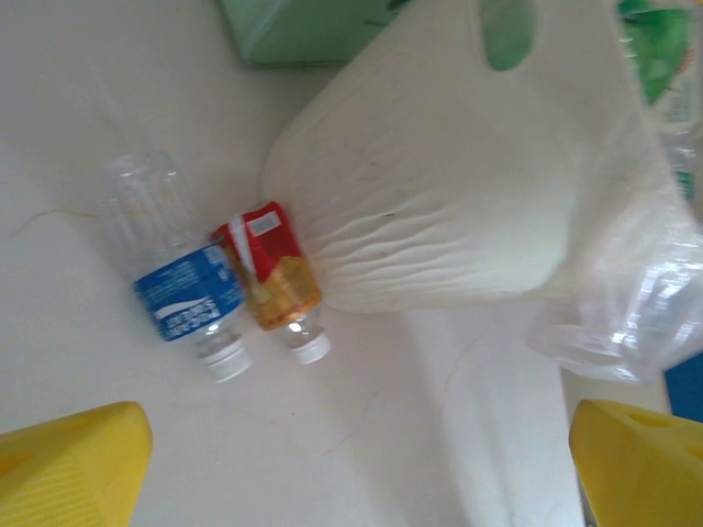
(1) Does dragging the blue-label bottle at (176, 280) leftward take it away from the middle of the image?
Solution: yes
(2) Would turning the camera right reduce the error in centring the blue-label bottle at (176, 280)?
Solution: no
